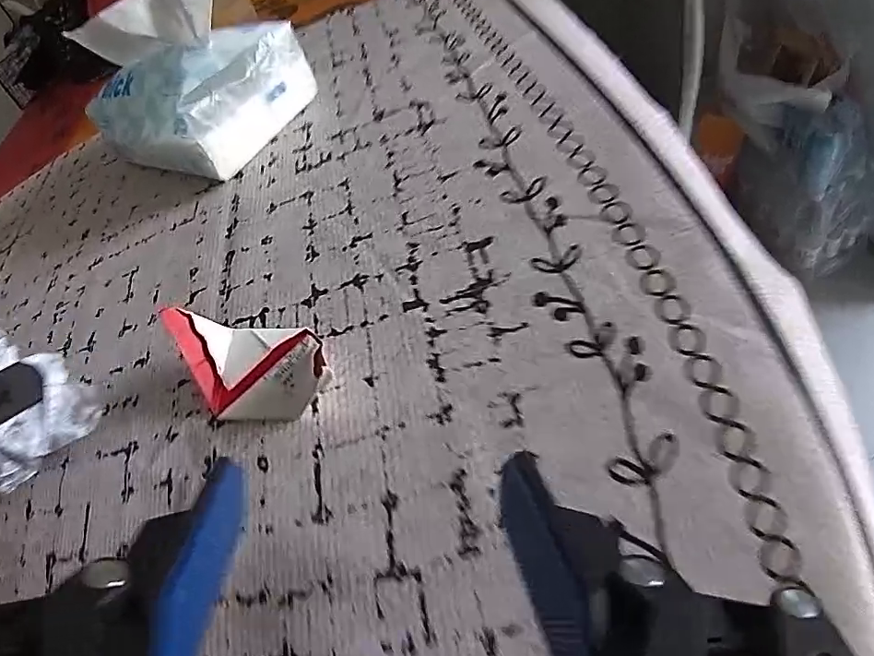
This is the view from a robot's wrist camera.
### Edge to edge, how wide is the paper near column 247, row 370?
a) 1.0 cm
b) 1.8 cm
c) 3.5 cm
c)

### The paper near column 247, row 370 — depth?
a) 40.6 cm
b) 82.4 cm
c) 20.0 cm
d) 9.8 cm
c)

